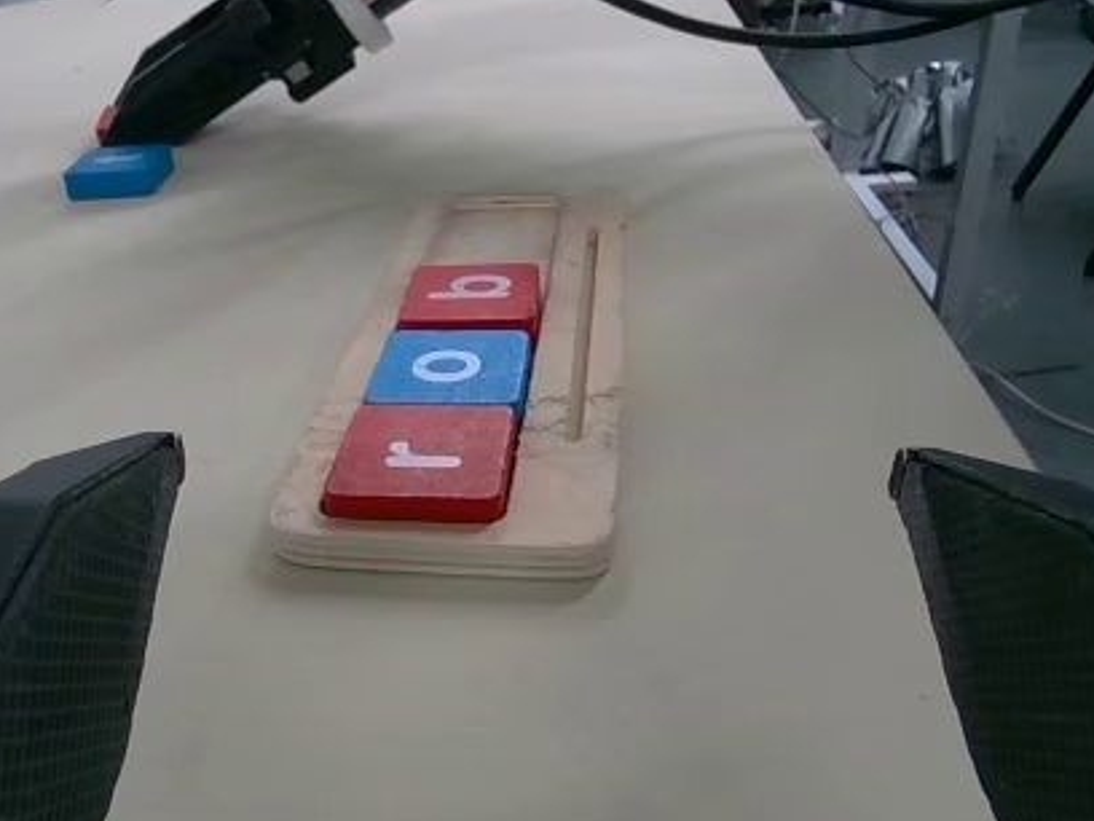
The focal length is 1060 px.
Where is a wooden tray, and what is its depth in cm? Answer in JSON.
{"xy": [556, 527], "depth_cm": 17.4}
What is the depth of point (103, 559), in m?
0.080
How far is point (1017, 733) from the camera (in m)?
0.080
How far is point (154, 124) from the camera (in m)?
0.378
